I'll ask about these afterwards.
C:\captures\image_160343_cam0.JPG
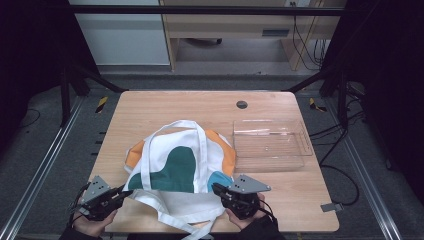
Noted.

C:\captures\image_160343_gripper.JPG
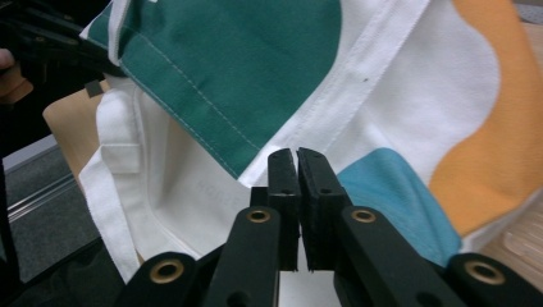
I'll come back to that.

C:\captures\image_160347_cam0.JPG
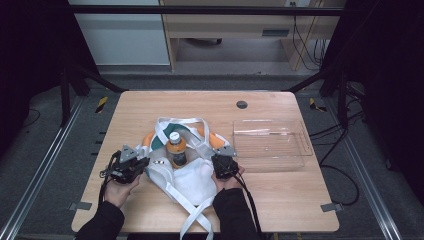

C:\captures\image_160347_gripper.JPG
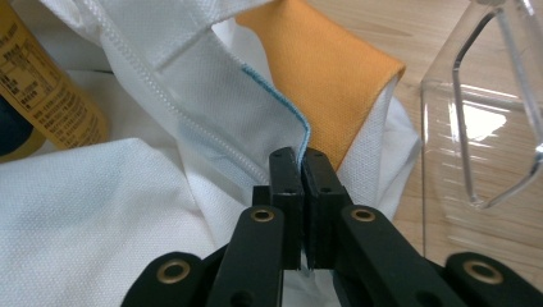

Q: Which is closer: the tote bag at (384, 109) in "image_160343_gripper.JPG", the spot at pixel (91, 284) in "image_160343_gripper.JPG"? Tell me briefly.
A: The nearer one is the tote bag at (384, 109) in "image_160343_gripper.JPG".
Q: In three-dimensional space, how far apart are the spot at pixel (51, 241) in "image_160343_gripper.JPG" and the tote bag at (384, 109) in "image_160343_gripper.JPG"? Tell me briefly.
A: 52.2 inches
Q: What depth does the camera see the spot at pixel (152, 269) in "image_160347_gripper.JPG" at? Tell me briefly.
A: Approximately 2.2 inches.
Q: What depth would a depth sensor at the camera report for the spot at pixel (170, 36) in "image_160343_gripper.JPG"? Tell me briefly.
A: I'd say 6.8 inches.
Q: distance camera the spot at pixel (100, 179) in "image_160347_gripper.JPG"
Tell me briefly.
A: It's 3.7 inches away.
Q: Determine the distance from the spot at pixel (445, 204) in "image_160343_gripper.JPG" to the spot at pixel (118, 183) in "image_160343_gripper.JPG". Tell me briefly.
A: Close to 8.6 inches.
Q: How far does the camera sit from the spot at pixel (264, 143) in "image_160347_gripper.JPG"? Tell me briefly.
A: Around 3.6 inches.
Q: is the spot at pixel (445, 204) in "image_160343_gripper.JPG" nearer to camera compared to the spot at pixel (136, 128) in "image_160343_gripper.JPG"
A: Yep
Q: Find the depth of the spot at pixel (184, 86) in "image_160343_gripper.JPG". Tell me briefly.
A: 6.6 inches.
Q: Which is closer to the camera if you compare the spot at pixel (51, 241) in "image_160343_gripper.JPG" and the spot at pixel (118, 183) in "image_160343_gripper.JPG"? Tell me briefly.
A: The spot at pixel (118, 183) in "image_160343_gripper.JPG".
